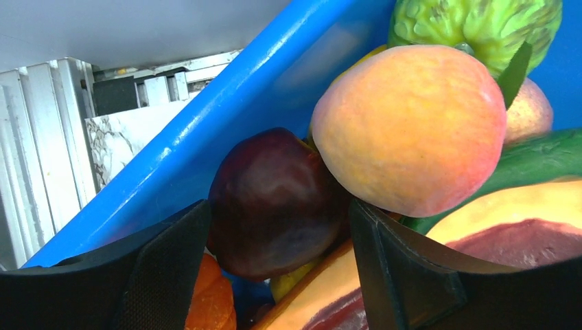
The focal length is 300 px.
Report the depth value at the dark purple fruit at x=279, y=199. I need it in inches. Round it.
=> It's roughly 5 inches from the lens.
